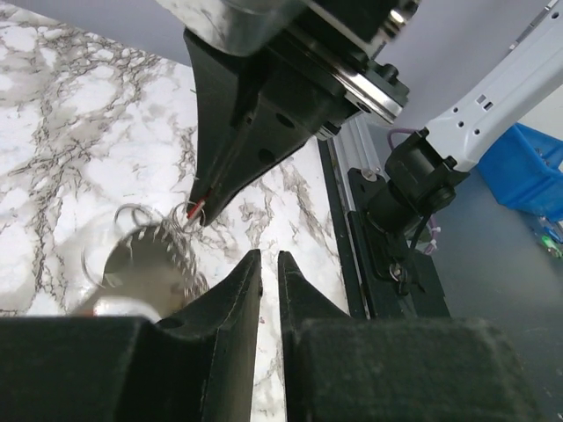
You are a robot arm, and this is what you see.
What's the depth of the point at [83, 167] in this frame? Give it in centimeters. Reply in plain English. Measured from the camera, the point at [83, 167] is 36.3 centimeters away.
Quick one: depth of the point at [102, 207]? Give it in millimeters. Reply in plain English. The distance between the lens and the point at [102, 207] is 345 millimeters.
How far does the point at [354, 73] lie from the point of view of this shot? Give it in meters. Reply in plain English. The estimated depth of the point at [354, 73] from the camera is 0.106 meters.
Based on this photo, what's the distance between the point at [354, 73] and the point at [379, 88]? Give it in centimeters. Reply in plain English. Measured in 3D, the distance from the point at [354, 73] to the point at [379, 88] is 0.9 centimeters.
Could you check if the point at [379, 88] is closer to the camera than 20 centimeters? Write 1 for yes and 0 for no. 1
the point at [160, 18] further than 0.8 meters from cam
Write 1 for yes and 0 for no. 0
